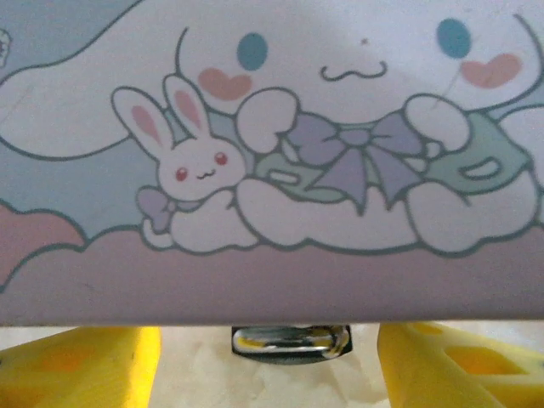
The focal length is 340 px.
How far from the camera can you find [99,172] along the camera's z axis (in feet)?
0.17

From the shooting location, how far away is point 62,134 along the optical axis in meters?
0.05

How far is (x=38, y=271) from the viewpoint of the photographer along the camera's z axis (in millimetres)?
52

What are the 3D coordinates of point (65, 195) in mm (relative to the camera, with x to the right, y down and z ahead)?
(-32, -2, 53)

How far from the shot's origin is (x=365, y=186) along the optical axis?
0.162ft

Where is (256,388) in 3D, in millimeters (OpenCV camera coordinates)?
(-3, 60, 110)

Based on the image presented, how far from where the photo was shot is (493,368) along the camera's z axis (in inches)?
2.72

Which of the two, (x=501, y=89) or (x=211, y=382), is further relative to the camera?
(x=211, y=382)

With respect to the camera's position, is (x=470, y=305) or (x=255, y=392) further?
(x=255, y=392)

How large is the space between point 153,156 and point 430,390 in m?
0.07

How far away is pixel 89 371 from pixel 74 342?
0.01m

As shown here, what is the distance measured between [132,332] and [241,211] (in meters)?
0.05

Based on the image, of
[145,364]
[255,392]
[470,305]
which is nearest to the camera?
[470,305]

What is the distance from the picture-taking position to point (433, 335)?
2.98 inches

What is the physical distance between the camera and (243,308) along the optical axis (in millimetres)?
49

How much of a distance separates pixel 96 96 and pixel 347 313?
0.05 meters

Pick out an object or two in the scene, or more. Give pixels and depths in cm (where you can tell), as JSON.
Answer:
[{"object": "pale blue cartoon tin box", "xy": [272, 170], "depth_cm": 5.1}, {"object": "padlock", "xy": [291, 340]}]

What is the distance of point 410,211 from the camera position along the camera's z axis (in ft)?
0.16
